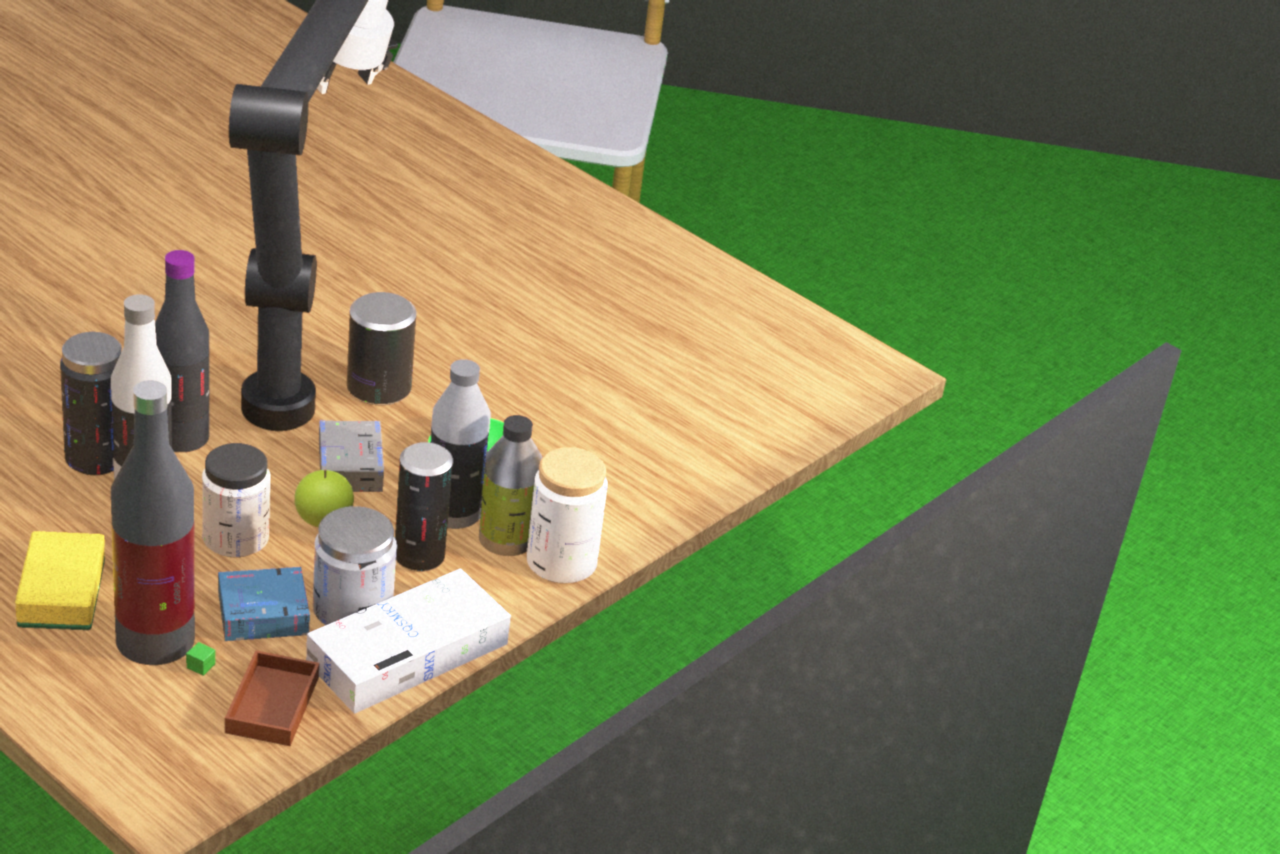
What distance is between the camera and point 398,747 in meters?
3.132

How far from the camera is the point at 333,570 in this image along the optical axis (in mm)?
2207

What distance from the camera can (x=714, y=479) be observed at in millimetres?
2526

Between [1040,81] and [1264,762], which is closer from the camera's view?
[1264,762]

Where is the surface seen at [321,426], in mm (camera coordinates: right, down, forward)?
(-347, -1, 2474)

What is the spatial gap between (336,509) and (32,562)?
31.0 centimetres

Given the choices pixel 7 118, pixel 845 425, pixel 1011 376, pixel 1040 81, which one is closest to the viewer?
pixel 845 425

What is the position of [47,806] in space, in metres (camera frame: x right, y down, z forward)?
(-0.776, 0.497, 2.974)

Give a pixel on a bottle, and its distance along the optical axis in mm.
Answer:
(153, 540), 2098 mm

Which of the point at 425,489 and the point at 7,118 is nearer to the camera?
the point at 425,489

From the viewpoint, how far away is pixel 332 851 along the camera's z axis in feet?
9.735

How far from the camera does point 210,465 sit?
7.476 feet

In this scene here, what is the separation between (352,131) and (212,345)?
536 millimetres

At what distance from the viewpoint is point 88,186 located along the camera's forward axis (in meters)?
2.868

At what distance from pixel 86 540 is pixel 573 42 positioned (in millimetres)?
1834

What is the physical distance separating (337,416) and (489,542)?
0.278 metres

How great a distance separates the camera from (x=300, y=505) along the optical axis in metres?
2.356

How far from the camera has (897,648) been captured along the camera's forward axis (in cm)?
229.4

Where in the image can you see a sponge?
[60, 581]
